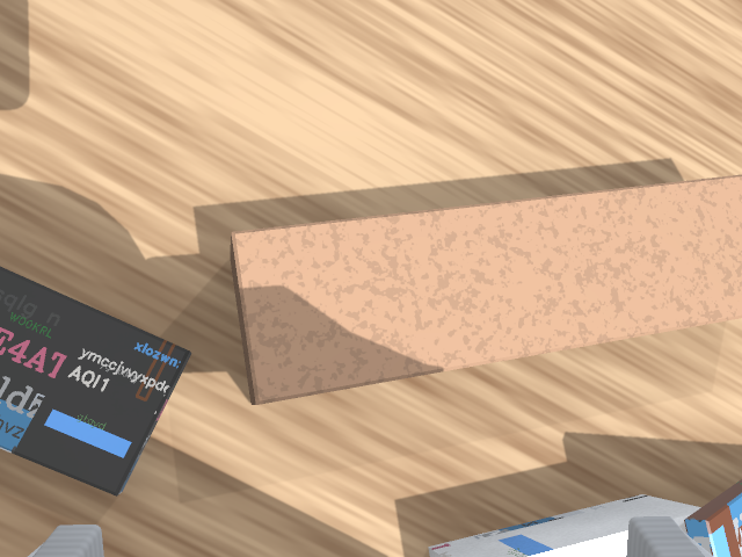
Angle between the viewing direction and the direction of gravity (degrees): 17
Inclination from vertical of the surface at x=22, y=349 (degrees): 90
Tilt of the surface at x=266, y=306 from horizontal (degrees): 0
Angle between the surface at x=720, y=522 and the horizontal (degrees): 29
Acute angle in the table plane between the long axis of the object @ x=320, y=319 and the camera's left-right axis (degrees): 10
